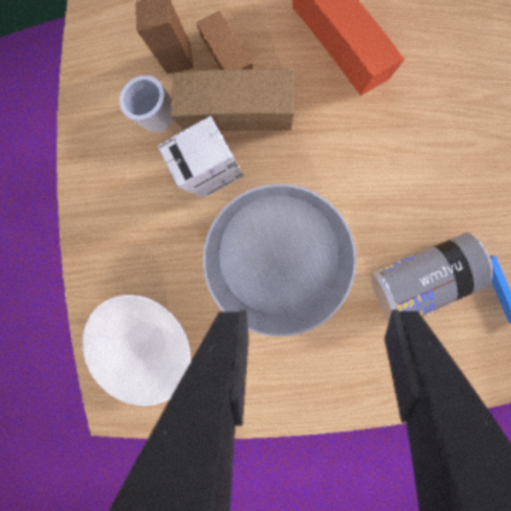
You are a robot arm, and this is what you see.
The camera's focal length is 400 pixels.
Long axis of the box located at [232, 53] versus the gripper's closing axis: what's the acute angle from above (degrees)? about 61 deg
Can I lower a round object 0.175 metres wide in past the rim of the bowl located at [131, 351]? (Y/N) N
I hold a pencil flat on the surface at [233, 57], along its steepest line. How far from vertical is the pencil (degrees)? about 90 deg
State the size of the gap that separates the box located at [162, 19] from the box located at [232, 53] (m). about 0.015 metres
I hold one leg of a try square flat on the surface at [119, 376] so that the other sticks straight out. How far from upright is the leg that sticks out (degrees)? about 51 deg
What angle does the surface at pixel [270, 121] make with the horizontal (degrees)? about 90 deg
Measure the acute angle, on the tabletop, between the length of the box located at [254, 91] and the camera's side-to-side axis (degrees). about 0 deg
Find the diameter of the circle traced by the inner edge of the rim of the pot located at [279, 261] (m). about 0.133 metres
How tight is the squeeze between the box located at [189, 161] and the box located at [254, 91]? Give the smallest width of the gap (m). about 0.018 metres
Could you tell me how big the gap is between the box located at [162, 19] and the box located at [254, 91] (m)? about 0.030 metres
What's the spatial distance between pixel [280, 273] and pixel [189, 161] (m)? about 0.173 metres
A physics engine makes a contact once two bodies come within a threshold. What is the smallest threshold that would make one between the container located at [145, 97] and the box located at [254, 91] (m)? about 0.011 metres
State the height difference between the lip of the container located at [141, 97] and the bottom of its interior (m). about 0.051 metres
